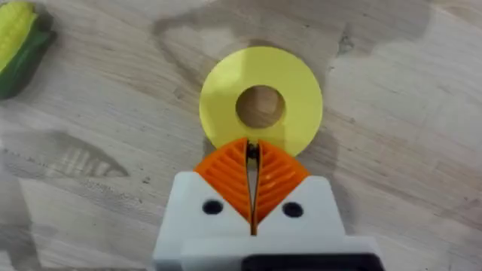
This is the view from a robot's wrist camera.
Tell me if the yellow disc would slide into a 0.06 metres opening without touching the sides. Nope
